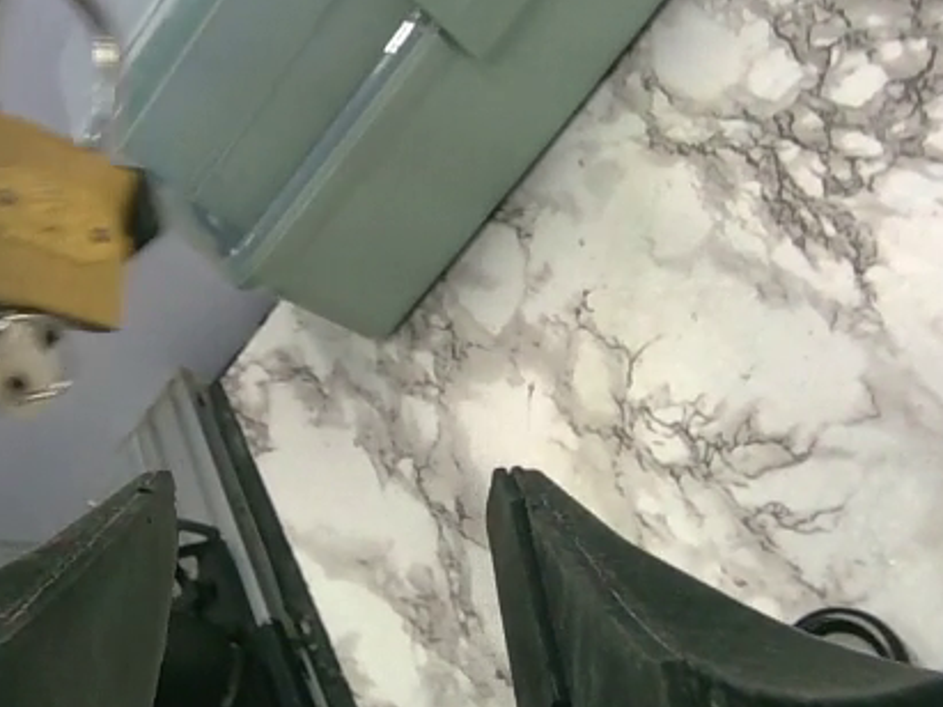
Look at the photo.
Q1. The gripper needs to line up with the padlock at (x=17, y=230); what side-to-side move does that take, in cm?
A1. left 5.2

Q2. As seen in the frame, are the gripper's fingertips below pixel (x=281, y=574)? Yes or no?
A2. no

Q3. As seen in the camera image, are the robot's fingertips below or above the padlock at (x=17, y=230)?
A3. below

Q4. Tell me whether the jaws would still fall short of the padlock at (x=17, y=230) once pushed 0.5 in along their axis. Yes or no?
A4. yes

